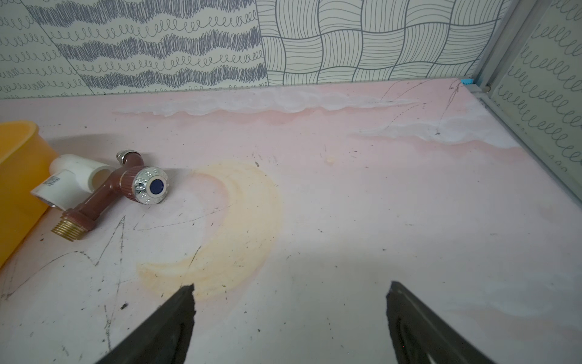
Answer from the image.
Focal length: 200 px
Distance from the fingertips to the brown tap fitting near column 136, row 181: 192 mm.
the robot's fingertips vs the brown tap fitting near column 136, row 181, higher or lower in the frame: Lower.
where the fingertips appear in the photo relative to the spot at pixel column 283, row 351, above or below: Above.
